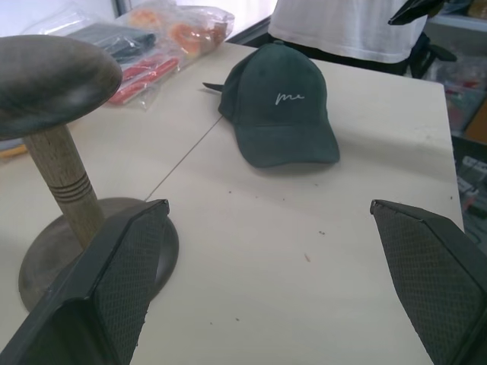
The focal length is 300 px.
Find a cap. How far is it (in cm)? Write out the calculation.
Location: (282, 106)
Edge pixels: (225, 118), (326, 98)
Apparent span = √((326 − 225)² + (118 − 98)²) = 103 px
Real span ≈ 16.7 cm
Depth = focal length × real span ÷ apparent span = 300 × 16.7 ÷ 103 = 48.6 cm
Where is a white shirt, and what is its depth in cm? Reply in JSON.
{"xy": [351, 30], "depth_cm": 75.3}
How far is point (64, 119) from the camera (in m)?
0.16
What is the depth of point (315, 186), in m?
0.41
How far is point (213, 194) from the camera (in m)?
0.39
